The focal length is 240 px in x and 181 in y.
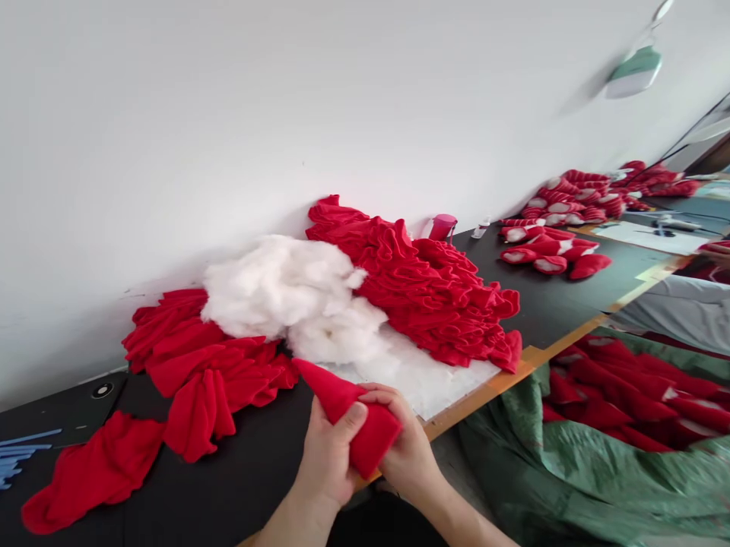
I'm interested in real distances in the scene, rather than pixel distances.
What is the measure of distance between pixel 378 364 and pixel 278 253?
0.385 meters

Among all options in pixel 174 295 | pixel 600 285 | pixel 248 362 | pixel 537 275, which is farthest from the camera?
pixel 537 275

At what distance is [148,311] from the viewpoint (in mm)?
490

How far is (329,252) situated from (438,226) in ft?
2.024

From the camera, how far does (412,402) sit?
20.85 inches

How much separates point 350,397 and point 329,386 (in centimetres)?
2.8

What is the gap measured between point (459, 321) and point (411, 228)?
0.580 meters

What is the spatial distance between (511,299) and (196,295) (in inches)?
29.60

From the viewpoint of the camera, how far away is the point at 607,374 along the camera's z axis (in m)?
1.033

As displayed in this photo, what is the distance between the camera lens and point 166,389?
0.396 meters

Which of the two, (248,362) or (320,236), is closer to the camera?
(248,362)

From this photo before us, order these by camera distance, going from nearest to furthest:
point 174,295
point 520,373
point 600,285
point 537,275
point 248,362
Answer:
point 248,362 → point 174,295 → point 520,373 → point 600,285 → point 537,275

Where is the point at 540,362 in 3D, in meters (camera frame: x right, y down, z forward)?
(0.397, 0.279, 0.683)

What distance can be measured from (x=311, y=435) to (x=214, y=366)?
31.6 cm

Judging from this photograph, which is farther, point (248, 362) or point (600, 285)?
point (600, 285)

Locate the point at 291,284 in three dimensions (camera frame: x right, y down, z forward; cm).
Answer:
(-15.8, 3.2, 49.4)

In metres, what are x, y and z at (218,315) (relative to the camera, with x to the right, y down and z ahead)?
(-0.311, 0.119, 0.454)

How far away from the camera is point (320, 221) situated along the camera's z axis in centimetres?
61.3

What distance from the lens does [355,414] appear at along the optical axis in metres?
0.250

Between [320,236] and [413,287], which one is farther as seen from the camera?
[320,236]

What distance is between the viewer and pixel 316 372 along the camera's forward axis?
297mm

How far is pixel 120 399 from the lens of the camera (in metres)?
0.437

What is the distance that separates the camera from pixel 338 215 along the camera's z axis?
61.5 centimetres
